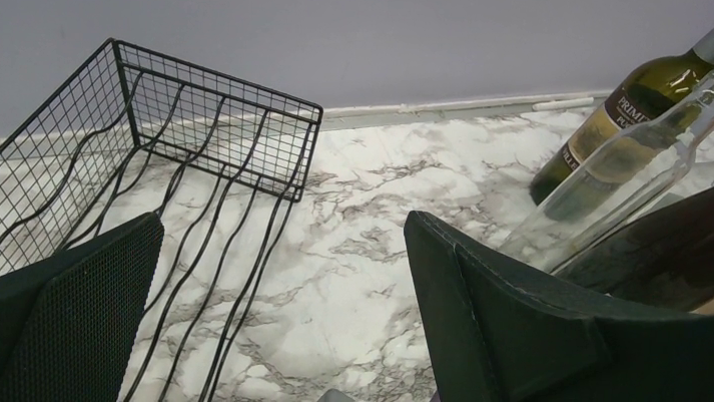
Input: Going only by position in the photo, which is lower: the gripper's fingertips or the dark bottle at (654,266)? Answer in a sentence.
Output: The dark bottle at (654,266) is lower in the photo.
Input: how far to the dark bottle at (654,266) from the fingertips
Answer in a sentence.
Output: The distance from the fingertips to the dark bottle at (654,266) is 32.1 cm.
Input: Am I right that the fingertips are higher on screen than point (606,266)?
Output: Yes.
